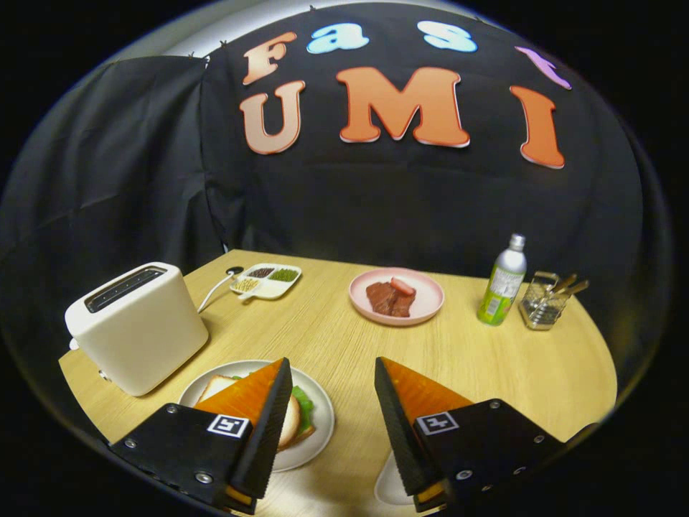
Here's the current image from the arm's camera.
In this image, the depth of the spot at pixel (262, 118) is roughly 685 millimetres.
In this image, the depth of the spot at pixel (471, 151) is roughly 492 millimetres.
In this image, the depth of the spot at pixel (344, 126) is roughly 597 millimetres.
